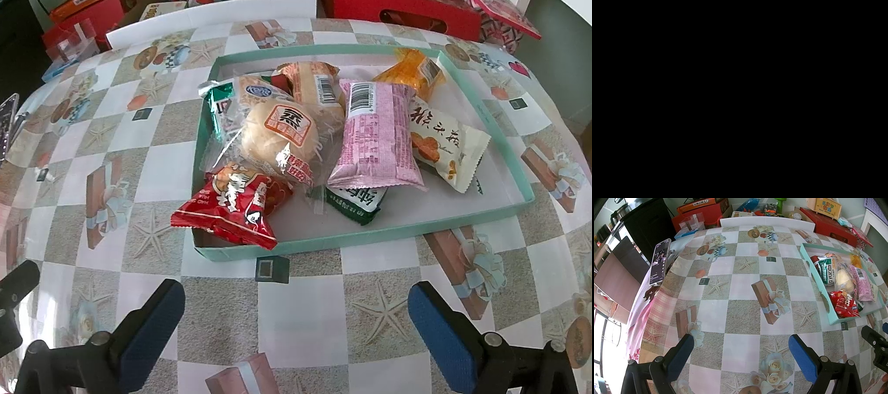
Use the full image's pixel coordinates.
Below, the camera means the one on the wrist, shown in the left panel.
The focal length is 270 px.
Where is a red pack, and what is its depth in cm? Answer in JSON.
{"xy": [233, 211], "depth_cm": 16.5}
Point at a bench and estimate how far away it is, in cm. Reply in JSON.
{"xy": [301, 314], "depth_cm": 17.8}
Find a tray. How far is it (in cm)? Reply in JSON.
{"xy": [376, 234], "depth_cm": 18.6}
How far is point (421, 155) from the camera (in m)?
0.197
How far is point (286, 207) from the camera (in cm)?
21.3
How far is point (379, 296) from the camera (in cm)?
18.1
